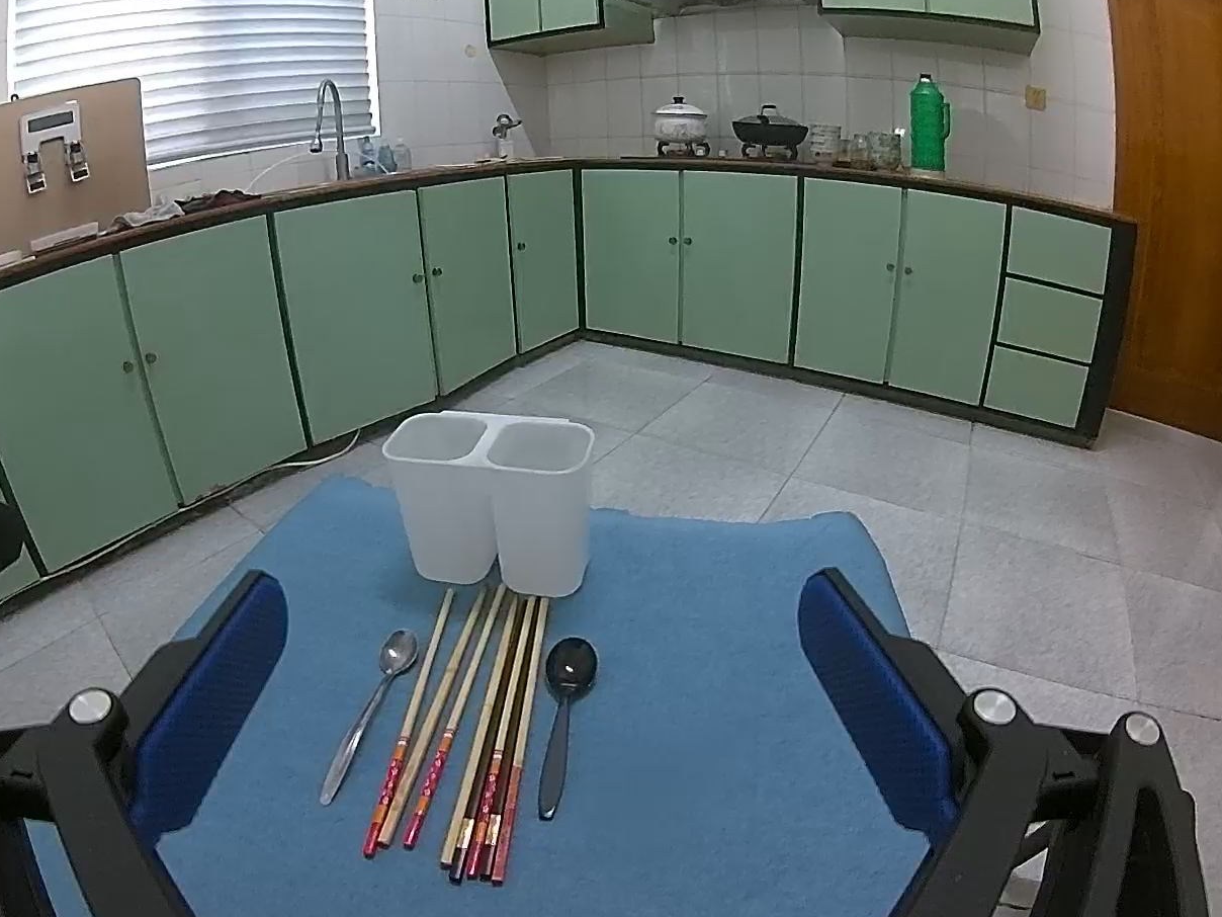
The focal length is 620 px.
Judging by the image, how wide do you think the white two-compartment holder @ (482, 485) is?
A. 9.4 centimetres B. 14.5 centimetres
B
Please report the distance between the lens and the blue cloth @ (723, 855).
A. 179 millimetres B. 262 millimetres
B
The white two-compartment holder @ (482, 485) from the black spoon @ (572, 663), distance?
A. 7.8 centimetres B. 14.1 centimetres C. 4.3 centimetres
B
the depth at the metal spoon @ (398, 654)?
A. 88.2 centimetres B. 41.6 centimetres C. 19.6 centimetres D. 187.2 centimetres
B
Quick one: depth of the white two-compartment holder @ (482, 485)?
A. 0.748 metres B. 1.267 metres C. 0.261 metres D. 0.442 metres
D
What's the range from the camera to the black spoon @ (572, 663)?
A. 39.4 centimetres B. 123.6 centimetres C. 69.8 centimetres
A
